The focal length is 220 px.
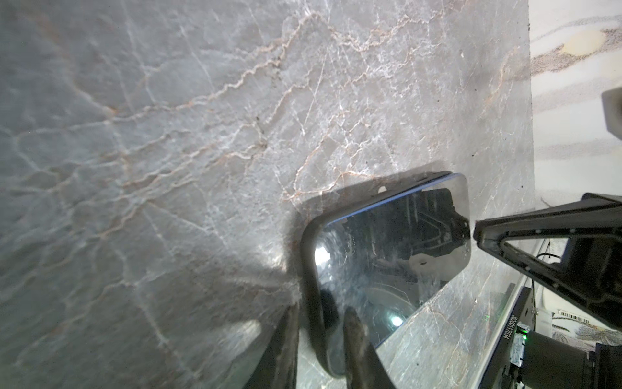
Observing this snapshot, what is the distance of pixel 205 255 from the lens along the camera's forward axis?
77mm

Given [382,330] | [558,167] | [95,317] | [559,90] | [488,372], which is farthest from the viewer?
[558,167]

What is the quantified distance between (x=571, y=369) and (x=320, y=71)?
391 millimetres

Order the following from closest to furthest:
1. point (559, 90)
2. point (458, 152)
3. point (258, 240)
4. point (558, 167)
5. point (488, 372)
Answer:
point (258, 240)
point (458, 152)
point (488, 372)
point (559, 90)
point (558, 167)

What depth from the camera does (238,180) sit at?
83 mm

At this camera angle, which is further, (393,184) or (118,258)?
(393,184)

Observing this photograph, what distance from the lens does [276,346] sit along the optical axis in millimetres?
69

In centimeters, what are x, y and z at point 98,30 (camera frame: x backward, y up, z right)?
(-6.0, 4.2, -6.1)

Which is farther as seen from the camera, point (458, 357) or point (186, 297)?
point (458, 357)

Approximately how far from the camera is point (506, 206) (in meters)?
0.292

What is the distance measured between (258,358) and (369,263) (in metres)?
0.062

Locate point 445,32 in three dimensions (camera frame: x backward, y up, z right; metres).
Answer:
(-0.180, 0.124, 0.105)

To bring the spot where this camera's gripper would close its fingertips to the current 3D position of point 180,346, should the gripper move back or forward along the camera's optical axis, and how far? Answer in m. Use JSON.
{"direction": "back", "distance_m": 0.021}

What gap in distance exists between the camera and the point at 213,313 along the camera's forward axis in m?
0.079

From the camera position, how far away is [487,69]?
0.782 feet

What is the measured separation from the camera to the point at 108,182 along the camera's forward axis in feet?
0.203

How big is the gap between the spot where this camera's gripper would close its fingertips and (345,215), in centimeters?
4.3

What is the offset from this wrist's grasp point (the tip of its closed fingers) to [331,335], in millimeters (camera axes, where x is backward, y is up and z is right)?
(-1, -8, 6)

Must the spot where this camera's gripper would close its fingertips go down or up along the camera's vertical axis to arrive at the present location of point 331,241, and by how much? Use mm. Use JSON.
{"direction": "up", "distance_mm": 31}

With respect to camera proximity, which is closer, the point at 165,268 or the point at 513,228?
the point at 165,268

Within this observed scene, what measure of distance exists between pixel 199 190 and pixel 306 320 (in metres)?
0.073

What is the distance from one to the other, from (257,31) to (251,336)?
0.115 meters

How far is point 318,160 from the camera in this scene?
4.16 inches

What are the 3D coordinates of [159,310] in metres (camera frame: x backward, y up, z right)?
(-0.070, -0.036, -0.051)

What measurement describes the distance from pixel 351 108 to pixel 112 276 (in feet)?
0.379

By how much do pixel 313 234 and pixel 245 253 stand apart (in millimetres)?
28

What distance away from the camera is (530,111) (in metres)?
0.363
